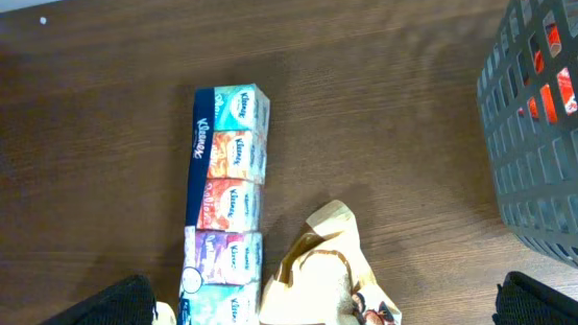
Putting the multicolour tissue pack and the beige snack wrapper in a lunchbox without changing their sideways order in the image, on which side does the beige snack wrapper end up: left or right? -> right
To push the beige snack wrapper away from the multicolour tissue pack, which side of the beige snack wrapper does my hand go on, right or left, from the camera's view? -> left
